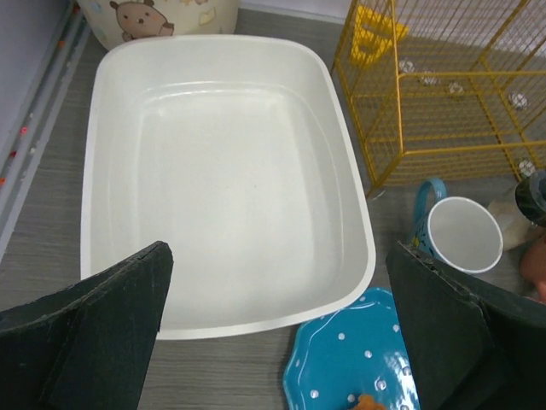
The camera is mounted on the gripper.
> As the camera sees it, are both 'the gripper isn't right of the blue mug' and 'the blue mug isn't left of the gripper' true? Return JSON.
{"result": "yes"}
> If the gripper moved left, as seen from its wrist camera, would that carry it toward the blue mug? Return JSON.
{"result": "no"}
